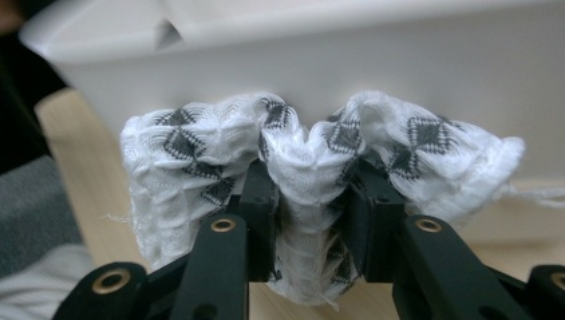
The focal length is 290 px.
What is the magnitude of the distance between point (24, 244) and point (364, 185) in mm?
1254

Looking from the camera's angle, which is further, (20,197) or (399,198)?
(20,197)

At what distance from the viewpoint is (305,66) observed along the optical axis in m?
0.08

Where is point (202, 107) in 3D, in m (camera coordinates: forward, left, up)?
(0.088, 0.024, 0.016)

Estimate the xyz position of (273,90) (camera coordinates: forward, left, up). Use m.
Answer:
(0.084, 0.002, 0.020)

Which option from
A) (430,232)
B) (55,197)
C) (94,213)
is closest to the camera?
(430,232)

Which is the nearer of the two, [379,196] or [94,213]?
[379,196]

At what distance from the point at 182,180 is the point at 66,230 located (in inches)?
44.51

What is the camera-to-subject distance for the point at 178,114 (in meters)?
0.09

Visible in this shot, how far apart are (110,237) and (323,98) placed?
206 mm

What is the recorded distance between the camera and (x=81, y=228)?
226 mm

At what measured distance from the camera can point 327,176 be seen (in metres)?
0.07

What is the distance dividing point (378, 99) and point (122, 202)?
228mm

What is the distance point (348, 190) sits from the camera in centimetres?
8.1

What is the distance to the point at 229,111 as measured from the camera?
84mm

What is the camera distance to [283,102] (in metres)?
0.09

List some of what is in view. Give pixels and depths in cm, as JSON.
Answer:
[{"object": "patterned cloth", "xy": [313, 160], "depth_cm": 7.4}]

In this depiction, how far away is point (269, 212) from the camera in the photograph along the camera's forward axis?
0.07 meters
